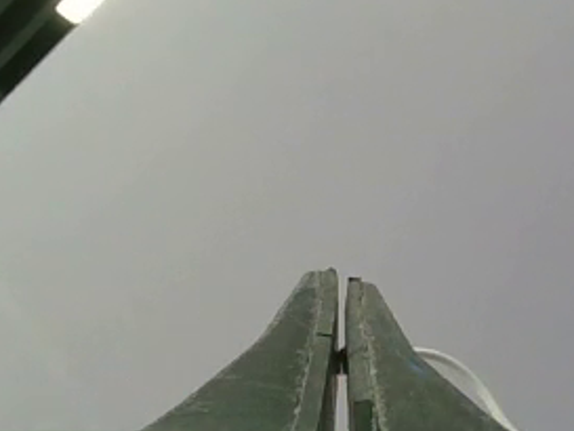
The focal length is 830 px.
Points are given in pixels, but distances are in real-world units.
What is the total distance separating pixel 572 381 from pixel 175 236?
0.302 metres

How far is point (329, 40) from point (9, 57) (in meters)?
1.870

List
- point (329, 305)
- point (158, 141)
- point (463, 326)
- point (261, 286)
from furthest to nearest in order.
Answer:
point (158, 141) > point (261, 286) > point (463, 326) > point (329, 305)

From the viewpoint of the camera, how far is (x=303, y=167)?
607 mm

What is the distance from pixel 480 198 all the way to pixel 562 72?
106 millimetres

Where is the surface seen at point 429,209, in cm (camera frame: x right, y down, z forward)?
(10.1, -0.5, 57.6)

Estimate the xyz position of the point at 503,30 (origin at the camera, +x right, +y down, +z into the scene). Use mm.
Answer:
(156, -133, 579)

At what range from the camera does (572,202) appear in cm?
54.9

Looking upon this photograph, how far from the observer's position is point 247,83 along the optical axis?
630 mm

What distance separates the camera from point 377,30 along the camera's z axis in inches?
23.86

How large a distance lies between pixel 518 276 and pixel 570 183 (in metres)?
0.073

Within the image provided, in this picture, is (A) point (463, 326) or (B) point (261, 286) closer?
(A) point (463, 326)

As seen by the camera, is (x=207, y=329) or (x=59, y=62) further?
(x=59, y=62)

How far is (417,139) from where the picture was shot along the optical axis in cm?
58.6

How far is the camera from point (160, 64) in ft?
2.147

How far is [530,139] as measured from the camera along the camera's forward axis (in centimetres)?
56.3

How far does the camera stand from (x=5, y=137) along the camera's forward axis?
68.7cm

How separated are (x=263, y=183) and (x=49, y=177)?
0.587 ft

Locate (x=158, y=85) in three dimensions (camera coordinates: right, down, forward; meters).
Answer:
(-0.099, -0.102, 0.652)

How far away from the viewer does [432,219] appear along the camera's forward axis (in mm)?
574

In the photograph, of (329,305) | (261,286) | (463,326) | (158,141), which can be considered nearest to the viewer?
(329,305)

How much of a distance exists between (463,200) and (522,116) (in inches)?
2.84

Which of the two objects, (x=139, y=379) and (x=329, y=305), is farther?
(x=139, y=379)
